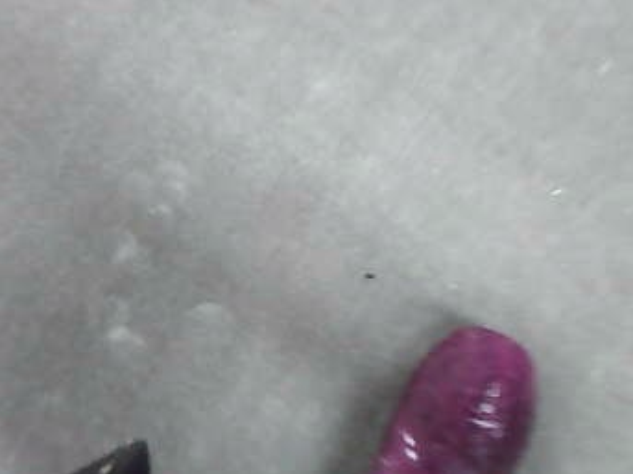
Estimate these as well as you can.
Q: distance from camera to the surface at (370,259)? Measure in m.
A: About 0.296 m from the camera.
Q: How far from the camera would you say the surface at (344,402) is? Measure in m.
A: Approximately 0.281 m.
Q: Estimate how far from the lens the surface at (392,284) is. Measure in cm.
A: The depth is 29.1 cm.
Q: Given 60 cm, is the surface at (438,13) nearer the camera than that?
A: Yes.
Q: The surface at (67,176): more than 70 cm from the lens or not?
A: No.
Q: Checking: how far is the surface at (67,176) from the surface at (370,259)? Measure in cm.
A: Around 12.6 cm.
